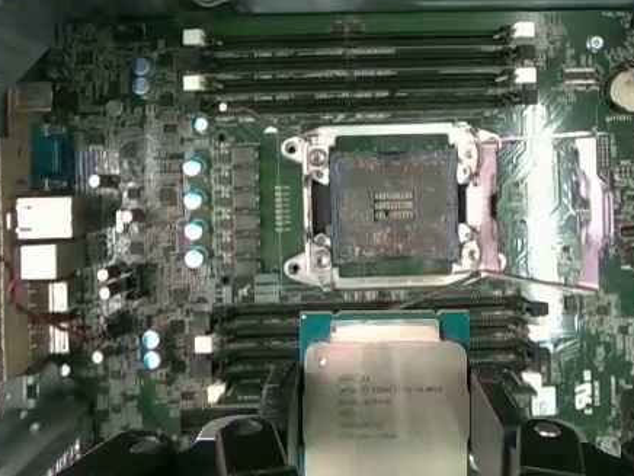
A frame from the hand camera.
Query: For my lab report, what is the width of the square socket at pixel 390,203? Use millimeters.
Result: 88
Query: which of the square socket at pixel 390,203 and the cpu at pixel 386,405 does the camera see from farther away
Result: square socket
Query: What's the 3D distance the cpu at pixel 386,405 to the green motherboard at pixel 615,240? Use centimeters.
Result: 17.3
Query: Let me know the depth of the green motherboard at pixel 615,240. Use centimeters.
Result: 27.5
